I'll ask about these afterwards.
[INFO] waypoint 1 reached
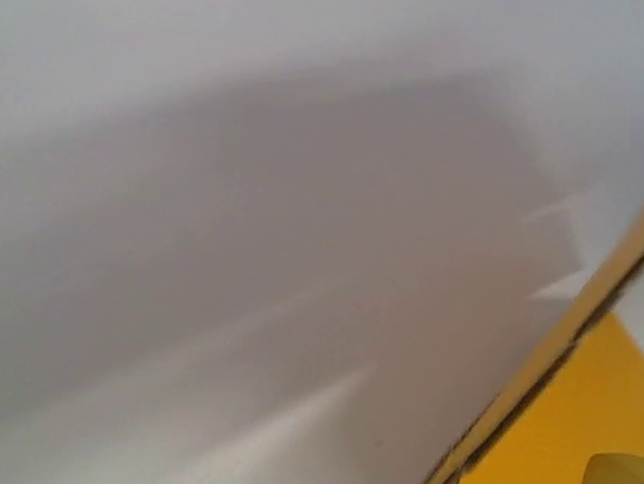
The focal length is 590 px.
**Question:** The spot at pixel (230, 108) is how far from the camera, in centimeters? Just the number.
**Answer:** 32.8

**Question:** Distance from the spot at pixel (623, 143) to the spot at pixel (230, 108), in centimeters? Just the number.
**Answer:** 30.3

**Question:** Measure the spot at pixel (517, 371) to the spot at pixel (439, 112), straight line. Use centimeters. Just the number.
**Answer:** 17.3

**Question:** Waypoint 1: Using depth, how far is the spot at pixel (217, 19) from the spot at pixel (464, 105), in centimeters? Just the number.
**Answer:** 17.1

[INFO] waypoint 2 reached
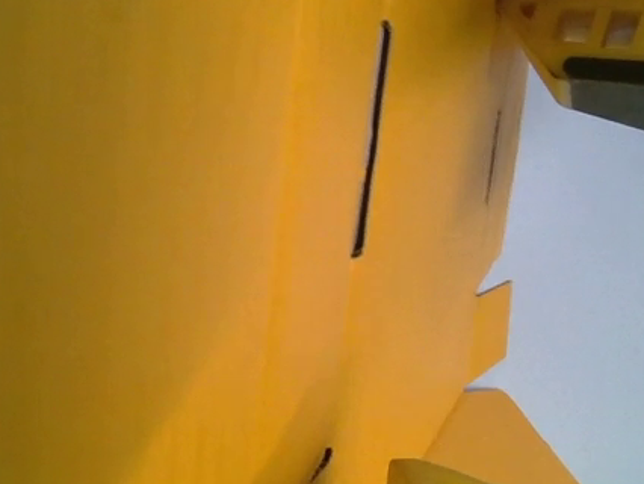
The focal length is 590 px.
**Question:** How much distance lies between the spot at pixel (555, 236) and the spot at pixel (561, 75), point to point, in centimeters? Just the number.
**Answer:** 21.8

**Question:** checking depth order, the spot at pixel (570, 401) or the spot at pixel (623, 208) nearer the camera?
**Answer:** spot at pixel (570, 401)

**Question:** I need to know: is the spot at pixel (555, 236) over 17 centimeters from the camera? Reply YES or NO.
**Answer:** YES

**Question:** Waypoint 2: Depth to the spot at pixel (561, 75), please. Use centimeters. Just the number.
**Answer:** 17.1

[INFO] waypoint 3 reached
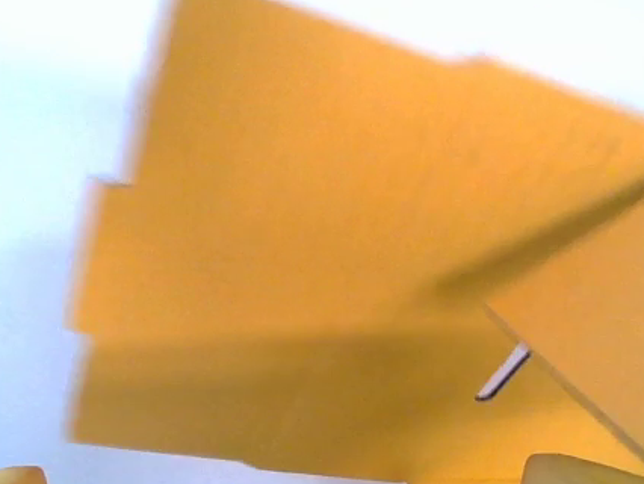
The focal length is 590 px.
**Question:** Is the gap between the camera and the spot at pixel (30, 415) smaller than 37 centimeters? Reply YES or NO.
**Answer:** YES

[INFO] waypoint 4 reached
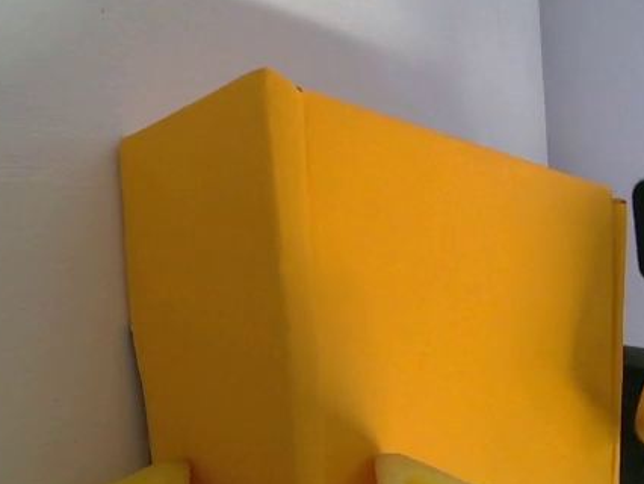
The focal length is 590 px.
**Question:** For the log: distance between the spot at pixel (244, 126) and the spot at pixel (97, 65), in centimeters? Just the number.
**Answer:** 3.7

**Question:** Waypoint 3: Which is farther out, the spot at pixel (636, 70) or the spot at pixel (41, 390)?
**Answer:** spot at pixel (636, 70)

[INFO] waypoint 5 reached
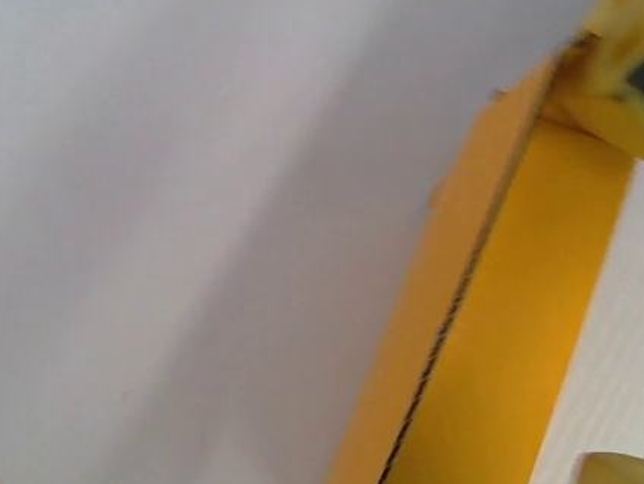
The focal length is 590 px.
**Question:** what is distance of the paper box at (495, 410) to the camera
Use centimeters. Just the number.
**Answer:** 16.0

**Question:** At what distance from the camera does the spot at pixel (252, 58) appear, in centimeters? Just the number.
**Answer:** 31.1

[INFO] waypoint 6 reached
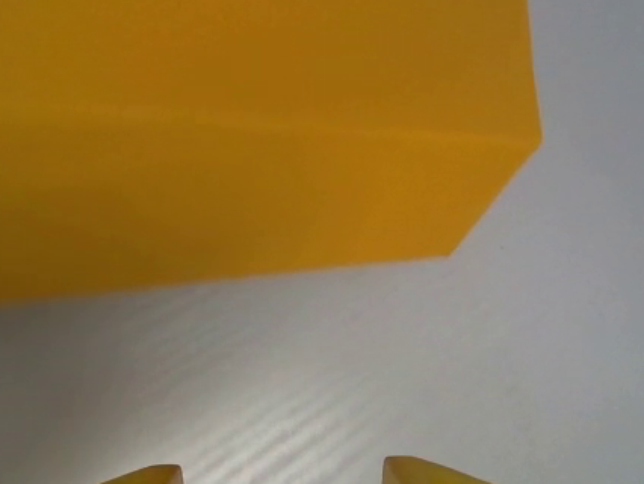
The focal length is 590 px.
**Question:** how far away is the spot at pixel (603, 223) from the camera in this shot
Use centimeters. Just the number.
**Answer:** 24.1

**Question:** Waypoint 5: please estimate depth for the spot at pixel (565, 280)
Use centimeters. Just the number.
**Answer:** 16.9

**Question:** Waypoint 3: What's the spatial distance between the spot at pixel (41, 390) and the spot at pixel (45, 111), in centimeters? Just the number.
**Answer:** 10.4

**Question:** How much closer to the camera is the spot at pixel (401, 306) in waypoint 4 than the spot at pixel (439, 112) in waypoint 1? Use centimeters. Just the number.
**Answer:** 29.8

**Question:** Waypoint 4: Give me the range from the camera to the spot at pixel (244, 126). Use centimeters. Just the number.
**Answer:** 7.8

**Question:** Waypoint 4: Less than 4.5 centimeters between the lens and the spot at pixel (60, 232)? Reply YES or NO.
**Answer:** NO

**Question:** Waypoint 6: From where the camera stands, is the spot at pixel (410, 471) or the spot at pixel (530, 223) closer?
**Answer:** spot at pixel (410, 471)

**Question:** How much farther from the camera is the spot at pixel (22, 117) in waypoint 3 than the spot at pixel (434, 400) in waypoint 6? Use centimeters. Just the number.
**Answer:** 3.5

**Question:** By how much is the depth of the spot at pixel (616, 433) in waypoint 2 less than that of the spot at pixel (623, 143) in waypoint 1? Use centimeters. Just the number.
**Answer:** 14.0

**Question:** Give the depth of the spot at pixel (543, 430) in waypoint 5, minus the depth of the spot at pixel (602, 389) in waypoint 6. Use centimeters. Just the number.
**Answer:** -7.3

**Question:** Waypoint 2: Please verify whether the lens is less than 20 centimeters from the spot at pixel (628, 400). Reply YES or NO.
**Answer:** NO

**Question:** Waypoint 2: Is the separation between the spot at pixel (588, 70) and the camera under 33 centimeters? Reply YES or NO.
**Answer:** YES

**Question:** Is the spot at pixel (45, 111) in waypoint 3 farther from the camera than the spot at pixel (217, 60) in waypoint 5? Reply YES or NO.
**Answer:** NO

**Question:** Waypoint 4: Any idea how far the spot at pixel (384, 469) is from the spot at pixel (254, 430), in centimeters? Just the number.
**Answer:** 2.0

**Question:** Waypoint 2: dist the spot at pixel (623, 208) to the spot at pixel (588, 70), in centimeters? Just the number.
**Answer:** 35.3

